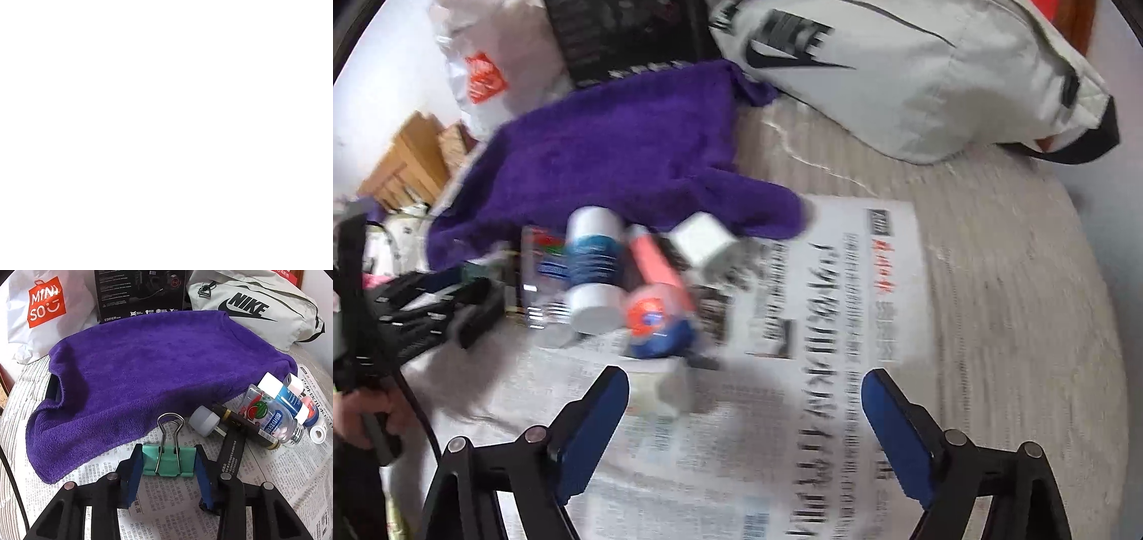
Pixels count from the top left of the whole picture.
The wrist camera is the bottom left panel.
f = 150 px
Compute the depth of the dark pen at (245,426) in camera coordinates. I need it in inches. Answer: 4.7 inches
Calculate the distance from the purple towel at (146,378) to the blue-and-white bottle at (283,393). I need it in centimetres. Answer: 16.5 centimetres
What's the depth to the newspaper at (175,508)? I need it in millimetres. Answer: 94 millimetres
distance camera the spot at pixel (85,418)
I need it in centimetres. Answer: 10.1 centimetres
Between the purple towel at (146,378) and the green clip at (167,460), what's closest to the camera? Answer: The green clip
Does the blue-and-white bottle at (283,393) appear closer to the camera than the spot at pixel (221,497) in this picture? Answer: No
